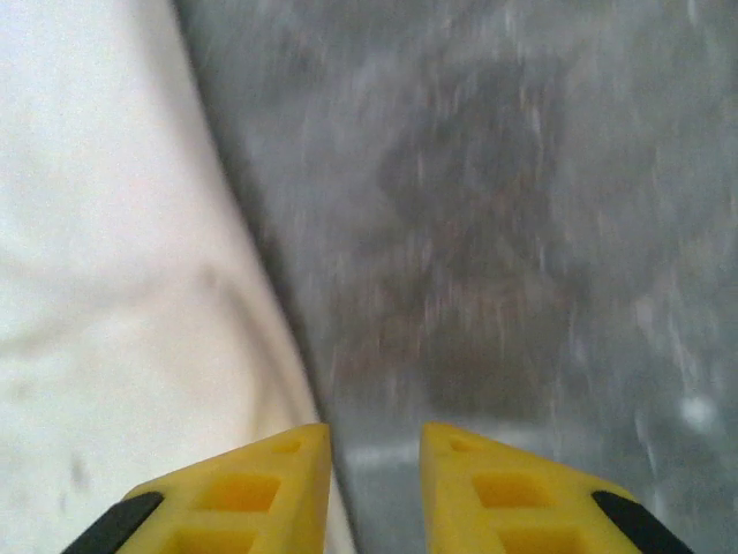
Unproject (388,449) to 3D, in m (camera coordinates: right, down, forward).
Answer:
(0.003, 0.042, 0.107)

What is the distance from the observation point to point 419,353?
0.10 metres

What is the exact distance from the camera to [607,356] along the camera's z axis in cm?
9.0

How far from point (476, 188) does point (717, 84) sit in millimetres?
41

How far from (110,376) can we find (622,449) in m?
0.13

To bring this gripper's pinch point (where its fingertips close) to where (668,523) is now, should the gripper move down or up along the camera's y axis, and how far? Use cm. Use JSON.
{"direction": "down", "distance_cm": 1.9}

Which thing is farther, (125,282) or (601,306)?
(125,282)

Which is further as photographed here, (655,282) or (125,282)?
(125,282)

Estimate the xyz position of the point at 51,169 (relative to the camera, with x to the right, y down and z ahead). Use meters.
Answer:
(-0.075, -0.024, 0.104)

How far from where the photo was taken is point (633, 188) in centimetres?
8.0

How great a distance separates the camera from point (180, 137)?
0.10 meters

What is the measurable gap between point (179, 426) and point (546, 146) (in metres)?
0.11

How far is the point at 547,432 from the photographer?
9.7 cm

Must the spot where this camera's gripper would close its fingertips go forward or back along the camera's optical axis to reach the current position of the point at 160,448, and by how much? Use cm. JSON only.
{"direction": "forward", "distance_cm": 3.0}

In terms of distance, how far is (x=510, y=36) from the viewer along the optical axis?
7.7 cm

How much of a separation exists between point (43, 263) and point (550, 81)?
12.3cm

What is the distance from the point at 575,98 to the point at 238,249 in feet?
0.24

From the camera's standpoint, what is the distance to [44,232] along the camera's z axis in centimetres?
10.9

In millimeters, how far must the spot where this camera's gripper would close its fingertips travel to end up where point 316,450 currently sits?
19

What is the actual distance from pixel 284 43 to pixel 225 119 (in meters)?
0.02

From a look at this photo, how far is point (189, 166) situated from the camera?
96 mm

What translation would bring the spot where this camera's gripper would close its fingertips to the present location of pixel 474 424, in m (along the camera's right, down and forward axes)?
(0.022, -0.002, 0.007)

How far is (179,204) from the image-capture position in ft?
0.32

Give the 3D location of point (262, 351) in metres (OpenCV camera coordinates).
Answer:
(-0.026, 0.018, 0.104)
